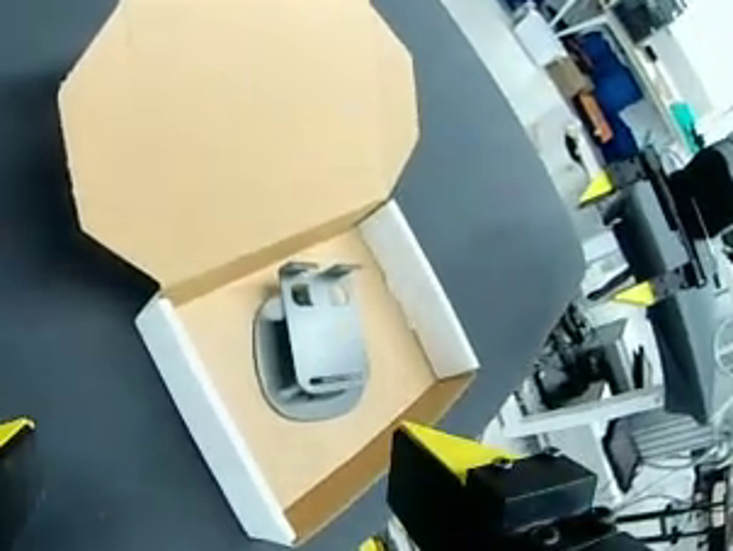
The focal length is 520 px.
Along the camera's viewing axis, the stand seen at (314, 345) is 29.8 cm out.
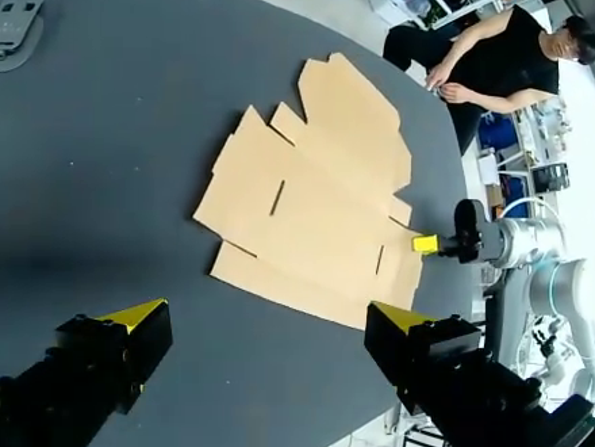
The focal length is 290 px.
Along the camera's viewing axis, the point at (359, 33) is 187.8 cm out.
